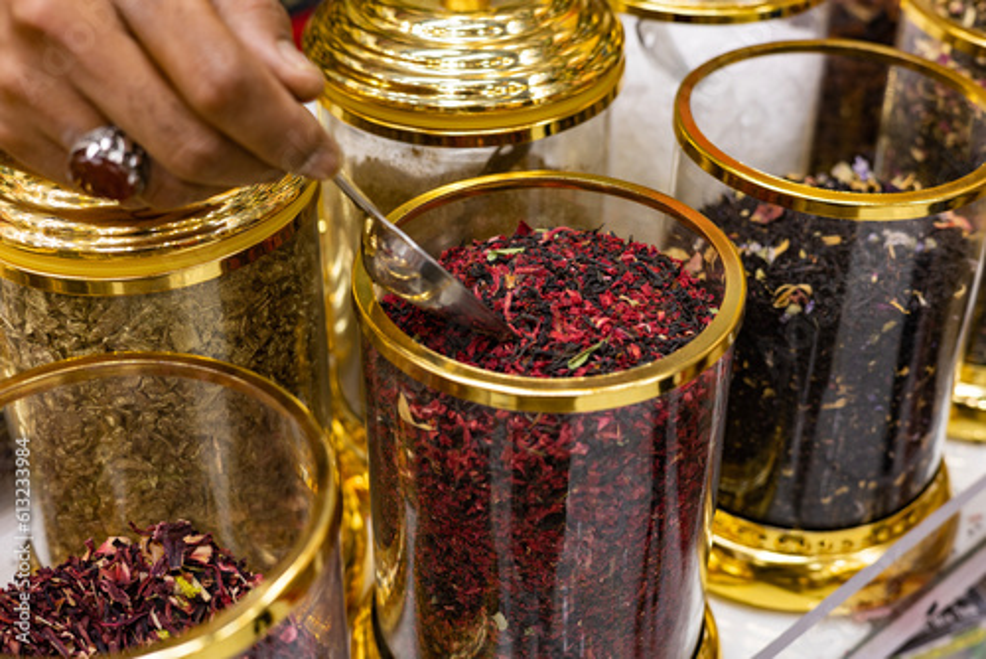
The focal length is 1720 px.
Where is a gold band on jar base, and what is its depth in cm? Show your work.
Location: (825, 557)
Endpoints: (708, 575), (953, 539)
Span in the image = √((953 − 708)² + (575 − 539)²) = 248 px
Physical span ≈ 8.7 cm
Depth = focal length × physical span ÷ span in the image = 1720 × 8.7 ÷ 248 = 60.3 cm
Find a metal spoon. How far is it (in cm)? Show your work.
Location: (417, 271)
Endpoints: (334, 182), (509, 336)
Span in the image = √((509 − 334)² + (336 − 182)²) = 233 px
Physical span ≈ 6.5 cm
Depth = focal length × physical span ÷ span in the image = 1720 × 6.5 ÷ 233 = 48.0 cm
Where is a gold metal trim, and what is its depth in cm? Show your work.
Location: (570, 385)
Endpoints: (361, 326), (740, 306)
Span in the image = √((740 − 361)² + (326 − 306)²) = 380 px
Physical span ≈ 10.1 cm
Depth = focal length × physical span ÷ span in the image = 1720 × 10.1 ÷ 380 = 45.7 cm
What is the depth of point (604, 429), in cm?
46.1
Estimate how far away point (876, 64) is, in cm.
62.8
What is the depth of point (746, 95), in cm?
64.2
